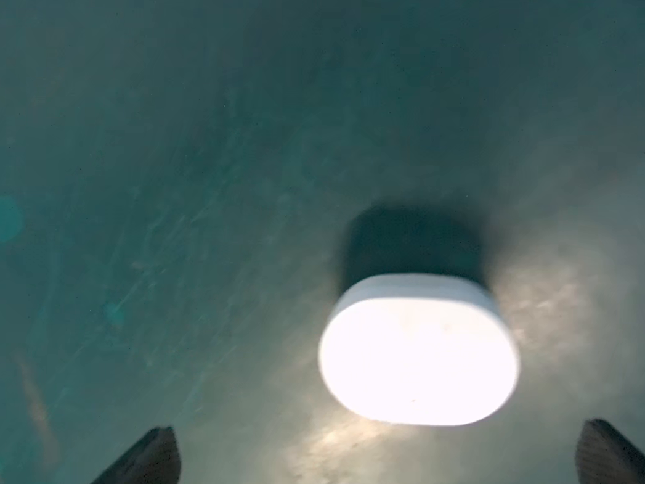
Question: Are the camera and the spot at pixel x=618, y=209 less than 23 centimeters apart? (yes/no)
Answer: Yes.

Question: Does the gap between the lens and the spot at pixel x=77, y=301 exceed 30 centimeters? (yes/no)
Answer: No.

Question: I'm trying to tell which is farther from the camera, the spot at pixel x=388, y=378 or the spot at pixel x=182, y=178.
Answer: The spot at pixel x=182, y=178.

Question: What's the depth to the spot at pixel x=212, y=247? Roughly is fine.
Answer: Roughly 16 centimeters.

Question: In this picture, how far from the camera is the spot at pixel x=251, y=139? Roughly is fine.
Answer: Roughly 14 centimeters.

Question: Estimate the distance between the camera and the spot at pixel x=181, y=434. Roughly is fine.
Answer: Roughly 19 centimeters.

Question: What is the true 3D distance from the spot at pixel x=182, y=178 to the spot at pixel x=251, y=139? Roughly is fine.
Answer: Roughly 3 centimeters.

